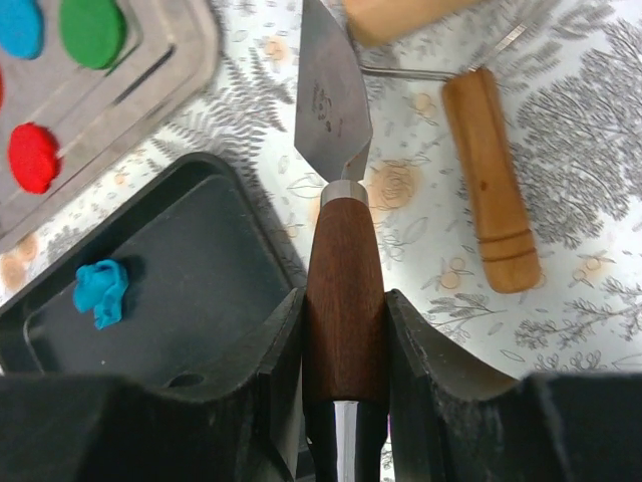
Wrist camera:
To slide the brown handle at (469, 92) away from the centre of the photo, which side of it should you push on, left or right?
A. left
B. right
A.

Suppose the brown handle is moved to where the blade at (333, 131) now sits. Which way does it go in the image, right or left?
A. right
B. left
B.

